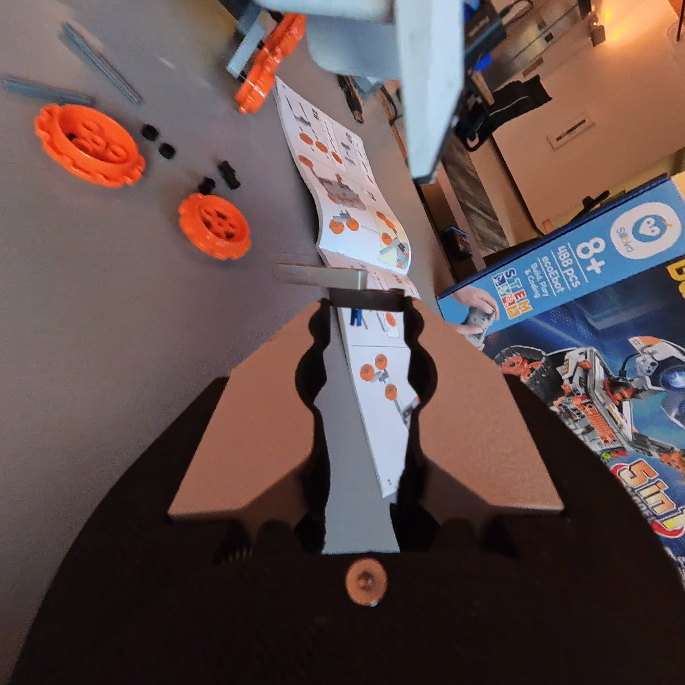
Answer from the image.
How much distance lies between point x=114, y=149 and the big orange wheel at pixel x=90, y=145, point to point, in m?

About 0.011 m.

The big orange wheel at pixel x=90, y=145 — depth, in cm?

Depth: 17.0 cm.

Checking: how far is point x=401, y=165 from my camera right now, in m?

About 0.489 m from the camera.

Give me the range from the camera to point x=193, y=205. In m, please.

Roughly 0.195 m from the viewpoint.

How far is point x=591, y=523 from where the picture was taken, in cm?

Point x=591, y=523 sits about 5.8 cm away.

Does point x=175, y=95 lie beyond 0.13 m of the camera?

Yes.

